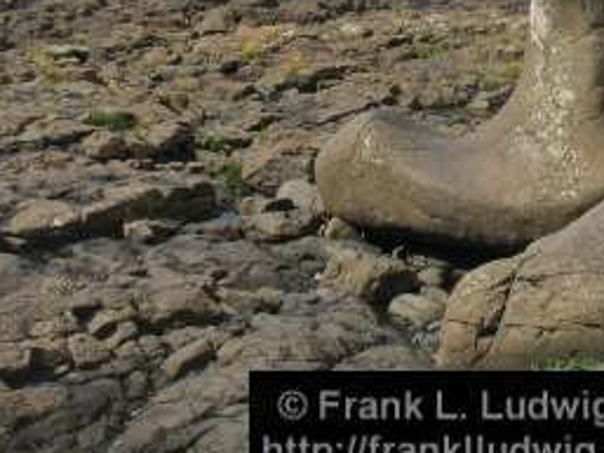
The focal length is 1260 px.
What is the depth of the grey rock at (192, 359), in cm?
705.9
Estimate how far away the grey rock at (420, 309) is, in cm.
811.7
